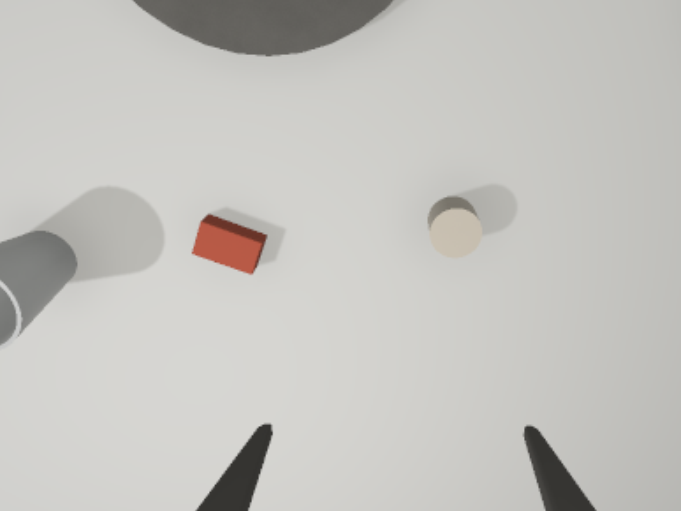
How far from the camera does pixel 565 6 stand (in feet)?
1.16

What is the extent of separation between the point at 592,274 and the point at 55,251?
0.42 meters

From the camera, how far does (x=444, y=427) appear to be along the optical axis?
49.4cm

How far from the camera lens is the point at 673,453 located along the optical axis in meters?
0.48

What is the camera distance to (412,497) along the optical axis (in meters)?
0.53

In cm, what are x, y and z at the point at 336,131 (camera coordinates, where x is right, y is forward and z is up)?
(-0.1, 40.2, 9.0)

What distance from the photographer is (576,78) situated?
1.208 ft

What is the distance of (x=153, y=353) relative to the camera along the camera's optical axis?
49.3 cm

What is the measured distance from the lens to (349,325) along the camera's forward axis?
18.22 inches

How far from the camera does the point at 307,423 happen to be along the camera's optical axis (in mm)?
507

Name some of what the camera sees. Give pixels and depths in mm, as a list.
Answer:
- block [229, 244]: 425 mm
- cap [454, 228]: 387 mm

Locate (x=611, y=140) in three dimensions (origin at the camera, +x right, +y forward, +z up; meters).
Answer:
(0.200, 0.381, 0.085)
